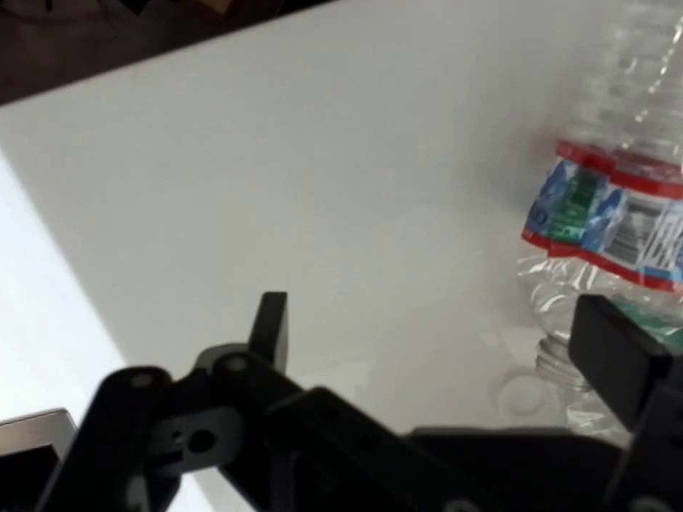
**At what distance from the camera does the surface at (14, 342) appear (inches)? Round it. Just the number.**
11

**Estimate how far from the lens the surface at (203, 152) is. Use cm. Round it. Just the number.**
24

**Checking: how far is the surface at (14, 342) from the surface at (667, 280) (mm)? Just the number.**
300

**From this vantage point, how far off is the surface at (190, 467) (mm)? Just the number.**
115

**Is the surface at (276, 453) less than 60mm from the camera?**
No

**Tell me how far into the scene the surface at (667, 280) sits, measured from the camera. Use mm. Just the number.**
190

